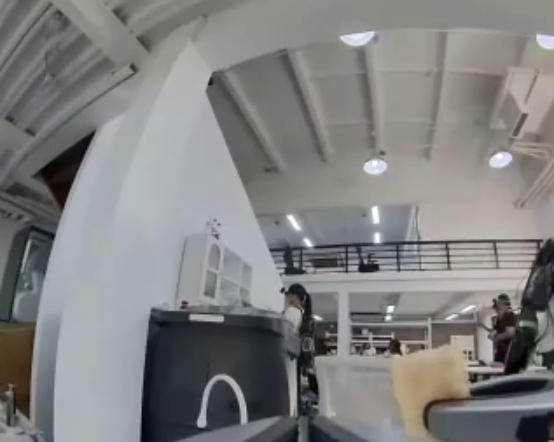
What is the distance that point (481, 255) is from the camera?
4.942 m

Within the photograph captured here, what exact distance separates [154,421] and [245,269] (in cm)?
237.6

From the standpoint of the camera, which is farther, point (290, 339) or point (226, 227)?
point (226, 227)

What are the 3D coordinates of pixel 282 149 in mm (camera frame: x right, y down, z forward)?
(135, -2010, 7452)

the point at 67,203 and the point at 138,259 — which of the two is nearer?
the point at 138,259

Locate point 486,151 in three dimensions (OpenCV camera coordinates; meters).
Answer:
(4.933, -1.927, 5.334)

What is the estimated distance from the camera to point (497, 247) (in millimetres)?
4864

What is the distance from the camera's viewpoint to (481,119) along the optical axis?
4830mm

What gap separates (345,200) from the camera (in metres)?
6.636

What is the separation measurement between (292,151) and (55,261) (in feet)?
21.630

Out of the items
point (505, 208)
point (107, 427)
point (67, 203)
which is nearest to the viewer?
point (107, 427)

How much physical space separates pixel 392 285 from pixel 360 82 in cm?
453.7

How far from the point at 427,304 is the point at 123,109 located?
260.32 inches

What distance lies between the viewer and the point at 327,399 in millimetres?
879

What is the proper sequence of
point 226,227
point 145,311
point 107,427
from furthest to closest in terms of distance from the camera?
1. point 226,227
2. point 145,311
3. point 107,427

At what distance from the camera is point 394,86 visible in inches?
203.52

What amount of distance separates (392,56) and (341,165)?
309.0 centimetres

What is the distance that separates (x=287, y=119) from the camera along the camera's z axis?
654.4 cm

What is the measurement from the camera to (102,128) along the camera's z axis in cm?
202.3

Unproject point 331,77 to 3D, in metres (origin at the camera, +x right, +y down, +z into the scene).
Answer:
(1.095, -3.095, 5.433)

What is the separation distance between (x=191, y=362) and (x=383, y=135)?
6.759 m

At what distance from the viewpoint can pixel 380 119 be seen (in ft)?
19.360

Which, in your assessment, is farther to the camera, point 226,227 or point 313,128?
point 313,128
